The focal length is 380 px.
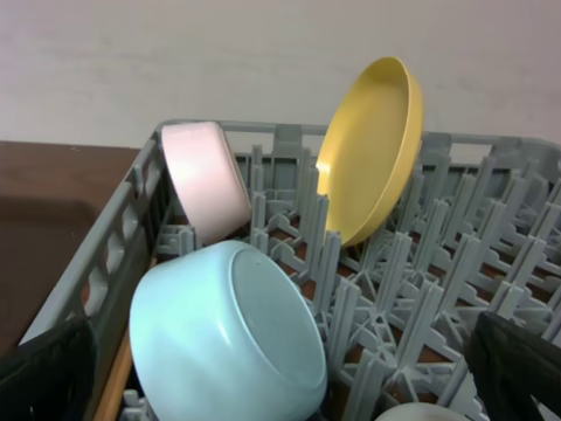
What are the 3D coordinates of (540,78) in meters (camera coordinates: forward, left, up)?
(0.577, -0.396, 0.201)

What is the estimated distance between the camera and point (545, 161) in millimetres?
477

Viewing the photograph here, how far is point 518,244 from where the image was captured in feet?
1.390

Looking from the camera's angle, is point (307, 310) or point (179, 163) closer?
point (307, 310)

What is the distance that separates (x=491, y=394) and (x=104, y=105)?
0.606m

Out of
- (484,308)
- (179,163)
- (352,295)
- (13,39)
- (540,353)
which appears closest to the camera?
(540,353)

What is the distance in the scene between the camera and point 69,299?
0.198 meters

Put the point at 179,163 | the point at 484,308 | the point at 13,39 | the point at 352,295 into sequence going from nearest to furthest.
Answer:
the point at 352,295, the point at 179,163, the point at 484,308, the point at 13,39

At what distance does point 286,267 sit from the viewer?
1.246 ft

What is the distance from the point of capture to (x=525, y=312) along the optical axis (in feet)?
1.093

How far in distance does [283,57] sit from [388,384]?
447 mm

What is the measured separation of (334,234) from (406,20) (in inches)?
15.85

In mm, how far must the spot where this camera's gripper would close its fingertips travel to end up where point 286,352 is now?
97

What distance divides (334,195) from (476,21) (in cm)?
35.4

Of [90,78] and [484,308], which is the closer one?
[484,308]

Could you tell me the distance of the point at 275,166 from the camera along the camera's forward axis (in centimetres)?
47.4

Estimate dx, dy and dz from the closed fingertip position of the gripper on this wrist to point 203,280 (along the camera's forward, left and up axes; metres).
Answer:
(0.086, 0.035, 0.001)

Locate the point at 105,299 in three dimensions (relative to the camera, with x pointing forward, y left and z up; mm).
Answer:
(247, 115, -59)

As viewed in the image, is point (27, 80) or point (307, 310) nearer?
point (307, 310)

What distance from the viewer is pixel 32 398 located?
0.235ft

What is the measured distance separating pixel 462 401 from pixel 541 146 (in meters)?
0.368

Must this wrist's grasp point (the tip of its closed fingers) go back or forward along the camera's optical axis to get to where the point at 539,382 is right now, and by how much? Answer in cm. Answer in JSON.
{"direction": "back", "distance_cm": 2.3}

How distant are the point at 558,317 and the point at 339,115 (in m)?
0.274

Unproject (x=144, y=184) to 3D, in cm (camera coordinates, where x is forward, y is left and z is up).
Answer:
(34.5, 12.4, 2.4)

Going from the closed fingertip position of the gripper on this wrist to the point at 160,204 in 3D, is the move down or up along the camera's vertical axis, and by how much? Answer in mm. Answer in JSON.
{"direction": "up", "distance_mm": 41}

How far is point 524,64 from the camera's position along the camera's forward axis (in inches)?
22.28

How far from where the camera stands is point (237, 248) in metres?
0.207
